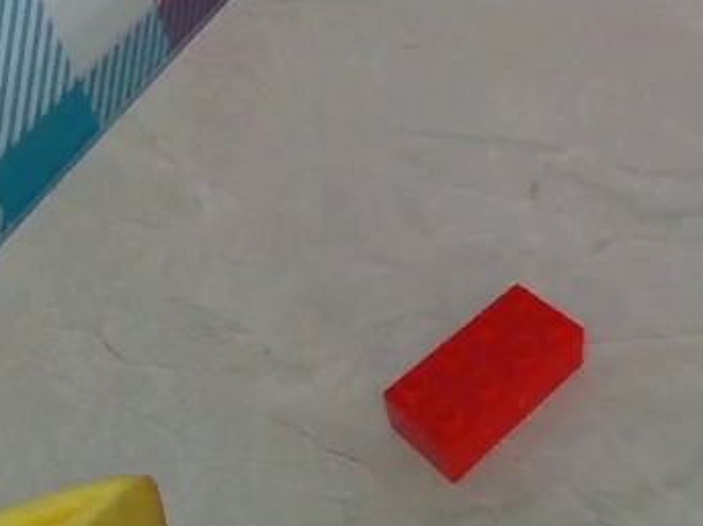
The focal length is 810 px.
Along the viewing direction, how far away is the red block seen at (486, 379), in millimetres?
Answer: The depth is 251 mm.
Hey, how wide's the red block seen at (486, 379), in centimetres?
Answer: 3.6 cm, roughly.
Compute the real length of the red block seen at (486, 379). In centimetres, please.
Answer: It's about 6.5 cm long.
